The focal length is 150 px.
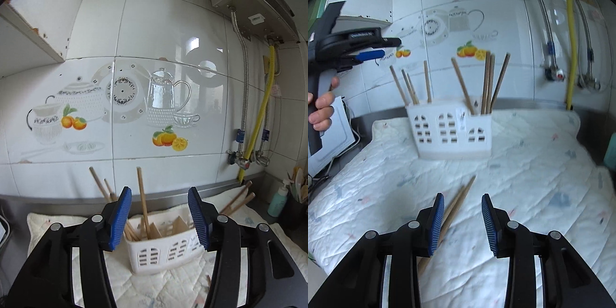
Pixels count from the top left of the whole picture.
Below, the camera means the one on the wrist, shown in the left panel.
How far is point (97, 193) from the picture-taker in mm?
369

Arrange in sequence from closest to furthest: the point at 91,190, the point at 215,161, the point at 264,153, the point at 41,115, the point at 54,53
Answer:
the point at 54,53, the point at 41,115, the point at 91,190, the point at 215,161, the point at 264,153

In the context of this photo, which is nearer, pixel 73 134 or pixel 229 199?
pixel 73 134

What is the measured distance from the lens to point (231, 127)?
42.6 centimetres

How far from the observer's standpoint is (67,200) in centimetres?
34.0

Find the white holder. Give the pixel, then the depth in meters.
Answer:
(163, 253), 0.241 meters

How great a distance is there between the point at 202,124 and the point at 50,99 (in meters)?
0.407

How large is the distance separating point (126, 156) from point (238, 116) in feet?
1.246

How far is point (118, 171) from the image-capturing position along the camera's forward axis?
0.368 metres

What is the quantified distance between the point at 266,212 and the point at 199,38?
692 mm

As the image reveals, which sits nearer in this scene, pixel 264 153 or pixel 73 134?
pixel 73 134

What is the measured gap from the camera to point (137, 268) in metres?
0.242

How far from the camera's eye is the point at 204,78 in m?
0.352

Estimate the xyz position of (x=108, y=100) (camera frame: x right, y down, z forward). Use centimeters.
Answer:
(-10.6, -12.2, 30.9)

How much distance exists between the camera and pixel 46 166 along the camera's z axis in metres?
0.307

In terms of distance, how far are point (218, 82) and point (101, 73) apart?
327mm

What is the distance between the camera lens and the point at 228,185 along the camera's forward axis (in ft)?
1.541

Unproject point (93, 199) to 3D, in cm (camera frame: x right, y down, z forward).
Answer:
(-16.8, 12.5, 36.4)
